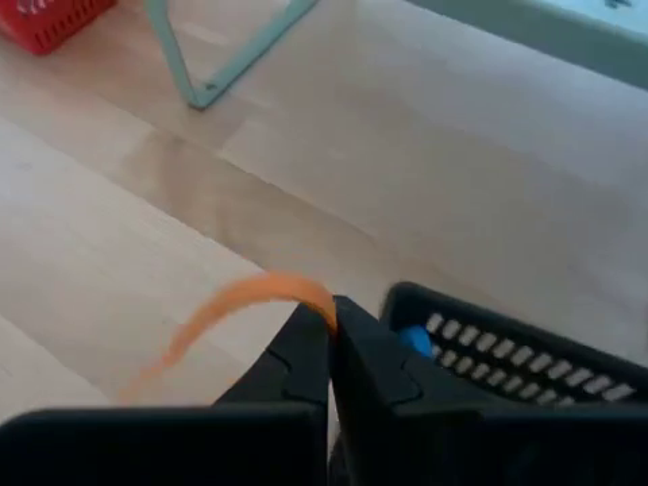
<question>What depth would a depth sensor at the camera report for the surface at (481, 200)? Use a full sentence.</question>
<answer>Looking through the camera, the surface at (481, 200) is about 25.2 cm away.</answer>
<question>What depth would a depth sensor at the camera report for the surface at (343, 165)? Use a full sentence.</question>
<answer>Looking through the camera, the surface at (343, 165) is about 26.1 cm away.</answer>
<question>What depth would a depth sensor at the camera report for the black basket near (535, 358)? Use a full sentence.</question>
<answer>Looking through the camera, the black basket near (535, 358) is about 17.4 cm away.</answer>
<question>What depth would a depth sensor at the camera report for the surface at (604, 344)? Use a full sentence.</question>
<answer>Looking through the camera, the surface at (604, 344) is about 21.6 cm away.</answer>
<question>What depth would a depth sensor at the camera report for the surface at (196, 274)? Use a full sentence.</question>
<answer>Looking through the camera, the surface at (196, 274) is about 22.7 cm away.</answer>
